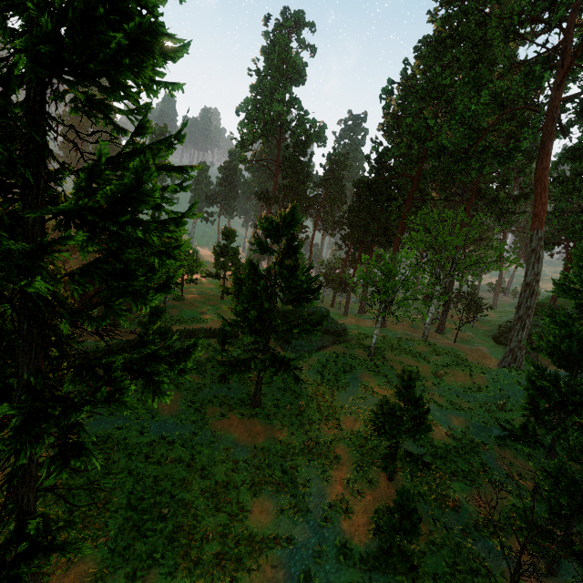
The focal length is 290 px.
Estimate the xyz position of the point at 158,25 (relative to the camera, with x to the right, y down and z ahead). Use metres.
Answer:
(-2.46, -4.95, 5.42)

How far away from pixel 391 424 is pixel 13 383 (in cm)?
1571

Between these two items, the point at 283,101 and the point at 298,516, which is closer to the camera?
the point at 298,516

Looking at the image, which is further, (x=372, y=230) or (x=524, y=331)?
(x=372, y=230)

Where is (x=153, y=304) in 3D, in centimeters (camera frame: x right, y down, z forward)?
(-344, 33, 727)

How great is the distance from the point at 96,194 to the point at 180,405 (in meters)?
16.9

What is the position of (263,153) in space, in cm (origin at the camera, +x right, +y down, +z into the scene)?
(-691, -3432, 7250)

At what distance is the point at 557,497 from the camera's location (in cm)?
1159

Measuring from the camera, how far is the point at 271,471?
16.2m

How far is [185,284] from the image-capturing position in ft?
184

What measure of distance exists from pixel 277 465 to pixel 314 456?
88.4 inches

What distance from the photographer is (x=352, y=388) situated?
2314 cm

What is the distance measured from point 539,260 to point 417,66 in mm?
27390

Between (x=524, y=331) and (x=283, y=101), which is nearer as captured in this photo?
(x=524, y=331)

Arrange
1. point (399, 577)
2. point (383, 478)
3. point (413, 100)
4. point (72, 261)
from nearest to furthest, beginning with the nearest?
1. point (399, 577)
2. point (383, 478)
3. point (413, 100)
4. point (72, 261)

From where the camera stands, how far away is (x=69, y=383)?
744 cm

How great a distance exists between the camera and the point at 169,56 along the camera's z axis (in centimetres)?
649

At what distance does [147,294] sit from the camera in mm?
7566

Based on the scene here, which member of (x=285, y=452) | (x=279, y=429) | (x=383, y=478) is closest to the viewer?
(x=383, y=478)

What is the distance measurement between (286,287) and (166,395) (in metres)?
12.1

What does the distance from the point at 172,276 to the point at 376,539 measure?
13.6 metres

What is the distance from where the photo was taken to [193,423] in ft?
60.0

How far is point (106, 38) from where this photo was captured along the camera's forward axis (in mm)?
4969
